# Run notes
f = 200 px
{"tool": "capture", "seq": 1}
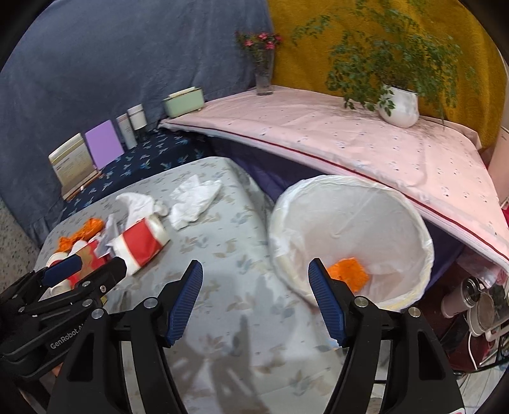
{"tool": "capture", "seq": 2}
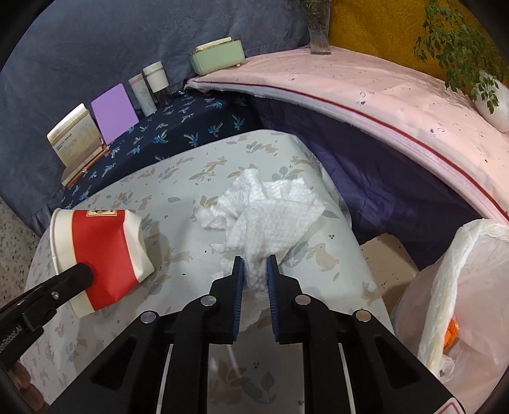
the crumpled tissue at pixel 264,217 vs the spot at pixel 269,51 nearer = The crumpled tissue at pixel 264,217
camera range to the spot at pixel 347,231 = 14.7 centimeters
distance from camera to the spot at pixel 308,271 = 12.9 centimeters
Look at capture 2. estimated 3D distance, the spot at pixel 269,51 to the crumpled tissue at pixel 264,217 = 98.0 centimeters
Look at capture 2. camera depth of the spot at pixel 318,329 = 5.9 centimeters
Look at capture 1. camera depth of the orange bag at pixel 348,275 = 39.7 centimeters
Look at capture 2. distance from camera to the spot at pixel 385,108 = 18.3 centimeters
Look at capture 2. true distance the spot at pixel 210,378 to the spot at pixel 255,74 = 49.3 centimeters
